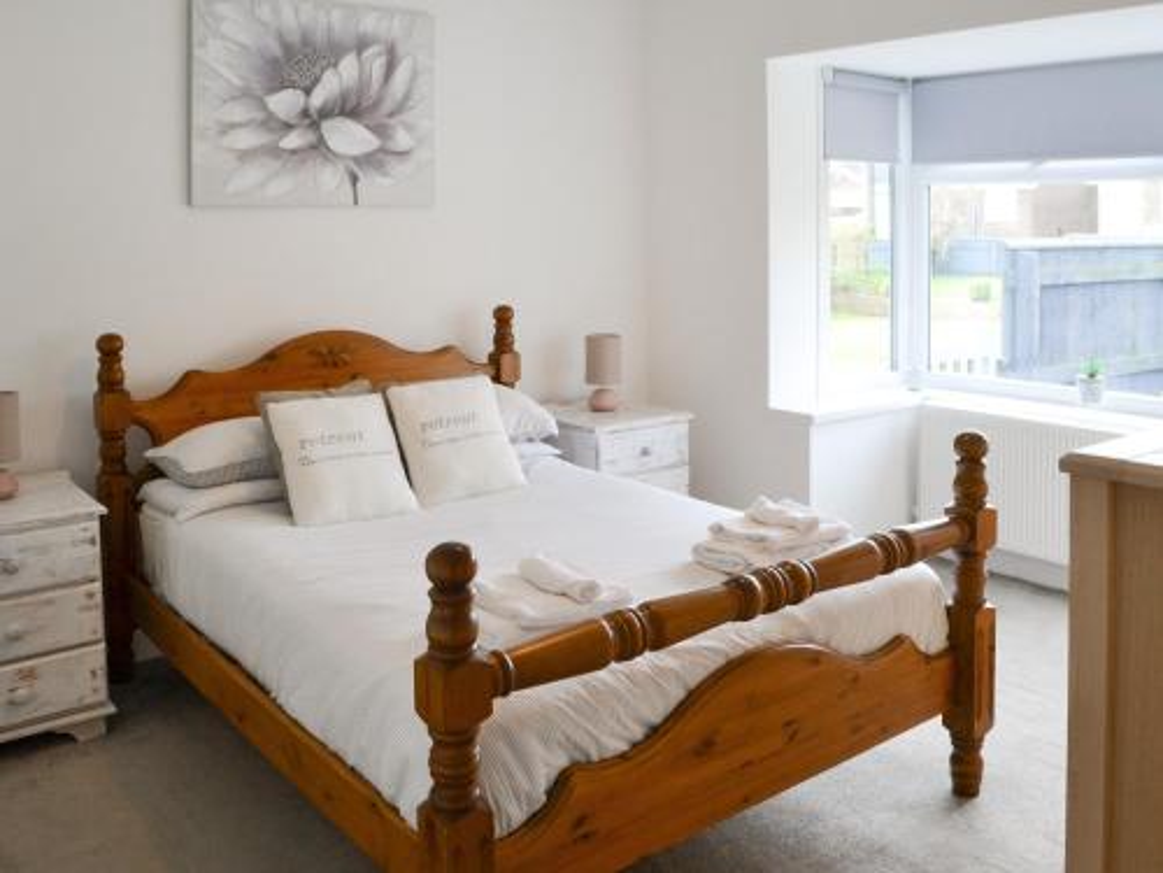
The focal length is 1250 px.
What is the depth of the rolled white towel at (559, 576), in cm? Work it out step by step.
Edge pixels: (518, 564), (599, 596)
Actual span ≈ 17.9 cm
Span in pixels = √((599 − 518)² + (596 − 564)²) = 87 px
Distance from the camera = focal length × actual span ÷ span in pixels = 1250 × 17.9 ÷ 87 = 257.2 cm
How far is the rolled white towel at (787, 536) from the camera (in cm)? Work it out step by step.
Edge pixels: (708, 532), (849, 536)
Actual span ≈ 33.2 cm
Span in pixels = √((849 − 708)² + (536 − 532)²) = 141 px
Distance from the camera = focal length × actual span ÷ span in pixels = 1250 × 33.2 ÷ 141 = 294.3 cm
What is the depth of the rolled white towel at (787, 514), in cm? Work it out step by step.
Edge pixels: (745, 509), (821, 522)
Actual span ≈ 18.3 cm
Span in pixels = √((821 − 745)² + (522 − 509)²) = 77 px
Distance from the camera = focal length × actual span ÷ span in pixels = 1250 × 18.3 ÷ 77 = 297.1 cm
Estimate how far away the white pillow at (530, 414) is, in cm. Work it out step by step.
Edge pixels: (496, 385), (556, 436)
Actual span ≈ 27.0 cm
Span in pixels = √((556 − 496)² + (436 − 385)²) = 79 px
Distance from the camera = focal length × actual span ÷ span in pixels = 1250 × 27.0 ÷ 79 = 427.2 cm
